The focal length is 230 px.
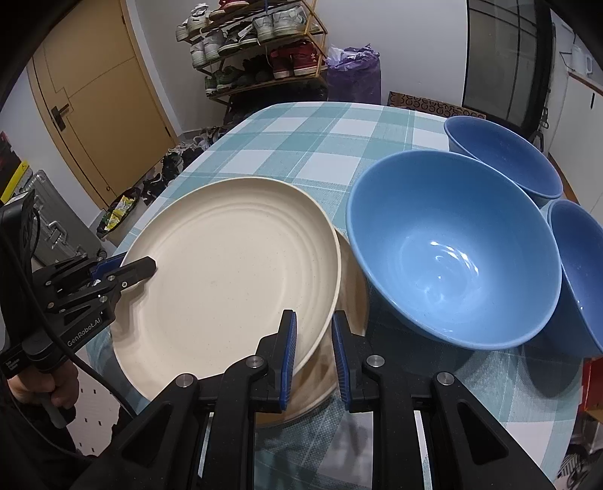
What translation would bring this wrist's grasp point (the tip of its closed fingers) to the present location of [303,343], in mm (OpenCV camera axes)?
(-5, 13, 2)

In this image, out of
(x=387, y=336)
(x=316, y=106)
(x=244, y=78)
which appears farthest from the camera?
(x=244, y=78)

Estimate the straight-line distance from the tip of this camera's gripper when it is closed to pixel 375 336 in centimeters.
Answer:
7.1

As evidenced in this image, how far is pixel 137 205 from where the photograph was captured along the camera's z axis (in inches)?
26.71

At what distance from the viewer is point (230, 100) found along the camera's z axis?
1.079 meters

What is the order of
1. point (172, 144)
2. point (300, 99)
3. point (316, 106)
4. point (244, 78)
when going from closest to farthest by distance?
point (316, 106)
point (244, 78)
point (300, 99)
point (172, 144)

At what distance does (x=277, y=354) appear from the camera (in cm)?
8.2

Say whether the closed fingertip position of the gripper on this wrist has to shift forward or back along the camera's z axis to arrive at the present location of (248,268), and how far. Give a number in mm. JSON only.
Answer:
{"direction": "forward", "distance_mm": 43}

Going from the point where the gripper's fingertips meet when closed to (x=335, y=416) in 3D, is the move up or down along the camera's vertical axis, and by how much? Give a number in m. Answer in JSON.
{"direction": "down", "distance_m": 0.079}

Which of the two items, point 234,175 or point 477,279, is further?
point 234,175

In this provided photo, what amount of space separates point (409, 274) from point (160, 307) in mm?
217

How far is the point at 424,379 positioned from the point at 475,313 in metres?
0.127

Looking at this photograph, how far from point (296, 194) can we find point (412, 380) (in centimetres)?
15.1

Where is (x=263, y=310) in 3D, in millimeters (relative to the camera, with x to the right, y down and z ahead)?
(-32, 34, 155)

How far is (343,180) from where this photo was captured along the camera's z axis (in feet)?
0.947

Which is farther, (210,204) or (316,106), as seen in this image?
(316,106)

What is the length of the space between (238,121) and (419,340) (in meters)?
1.274

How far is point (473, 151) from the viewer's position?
0.237m

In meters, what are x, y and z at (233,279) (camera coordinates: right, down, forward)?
(-0.059, 0.015, 0.170)

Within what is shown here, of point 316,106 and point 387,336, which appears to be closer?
point 387,336

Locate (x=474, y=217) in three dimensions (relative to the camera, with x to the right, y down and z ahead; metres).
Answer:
(0.153, -0.040, 0.174)

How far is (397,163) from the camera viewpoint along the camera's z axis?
6.68 inches

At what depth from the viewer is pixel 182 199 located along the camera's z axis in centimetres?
19.3

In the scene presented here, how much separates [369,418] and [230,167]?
0.393 m

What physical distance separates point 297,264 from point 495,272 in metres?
0.173

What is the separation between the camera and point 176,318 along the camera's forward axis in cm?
15.9

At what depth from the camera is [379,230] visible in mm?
181
